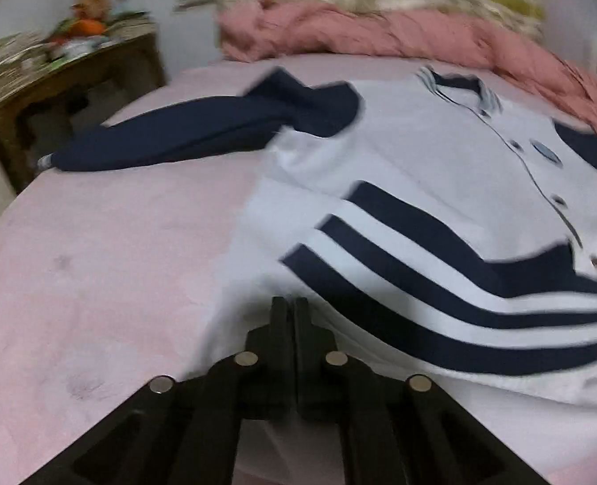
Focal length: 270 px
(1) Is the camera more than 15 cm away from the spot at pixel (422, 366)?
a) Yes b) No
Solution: b
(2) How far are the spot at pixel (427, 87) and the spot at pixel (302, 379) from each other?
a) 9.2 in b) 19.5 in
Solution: b
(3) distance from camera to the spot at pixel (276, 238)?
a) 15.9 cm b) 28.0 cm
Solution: a
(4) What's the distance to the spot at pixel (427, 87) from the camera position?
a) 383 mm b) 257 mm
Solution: a
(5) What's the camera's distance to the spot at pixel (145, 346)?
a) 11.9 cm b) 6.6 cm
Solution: a
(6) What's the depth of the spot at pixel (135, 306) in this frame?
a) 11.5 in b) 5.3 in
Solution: b
